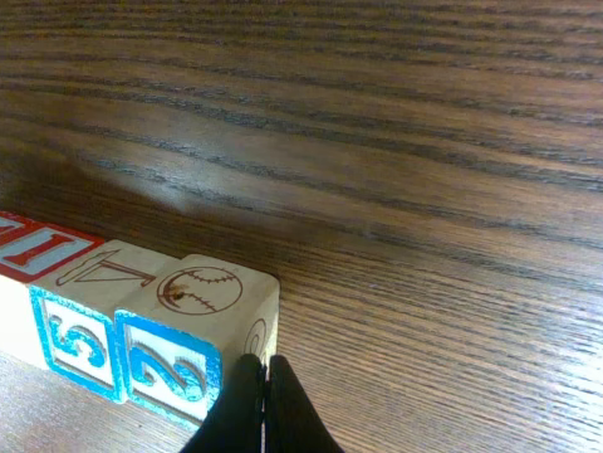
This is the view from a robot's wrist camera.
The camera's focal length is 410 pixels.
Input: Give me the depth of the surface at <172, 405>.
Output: 95 mm
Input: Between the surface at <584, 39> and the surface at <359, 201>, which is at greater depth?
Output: the surface at <359, 201>
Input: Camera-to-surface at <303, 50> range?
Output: 85 mm
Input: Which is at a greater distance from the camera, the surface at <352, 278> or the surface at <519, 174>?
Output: the surface at <352, 278>
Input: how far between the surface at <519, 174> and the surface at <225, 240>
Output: 70 mm
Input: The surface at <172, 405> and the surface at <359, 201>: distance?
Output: 65 mm
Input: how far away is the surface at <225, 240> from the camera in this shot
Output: 110 mm
